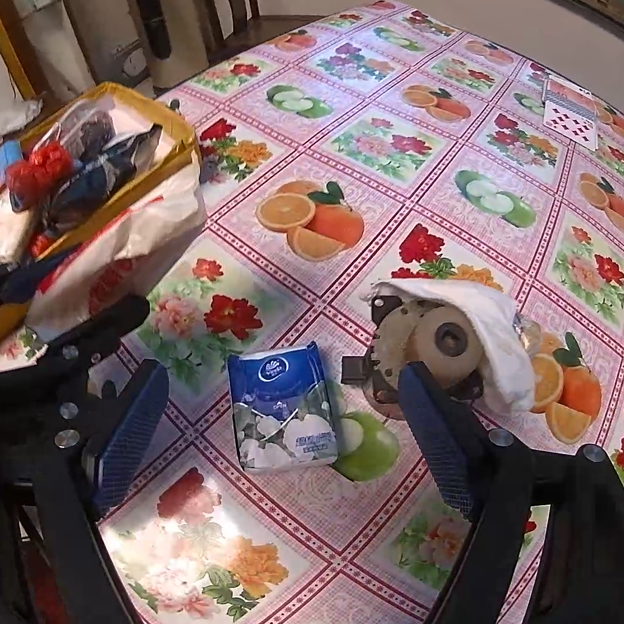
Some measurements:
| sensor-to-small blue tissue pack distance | 19.2 cm |
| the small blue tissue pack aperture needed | 5.7 cm |
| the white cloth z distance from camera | 13.4 cm |
